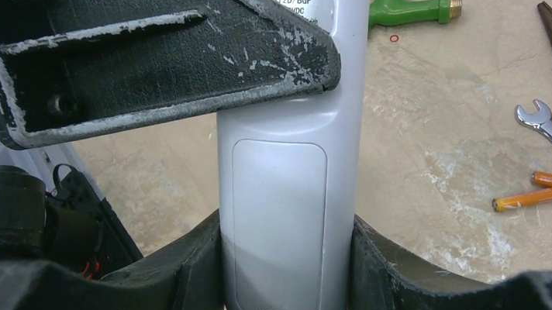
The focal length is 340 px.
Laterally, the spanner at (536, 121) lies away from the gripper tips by 20.6 cm to the right.
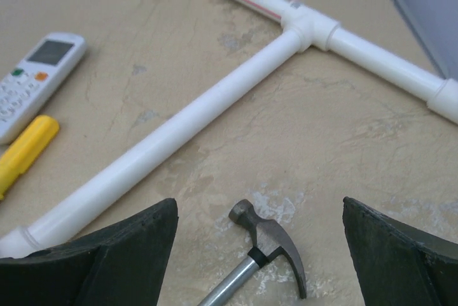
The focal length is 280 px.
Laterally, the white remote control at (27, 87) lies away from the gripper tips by 22.9 cm to the left.
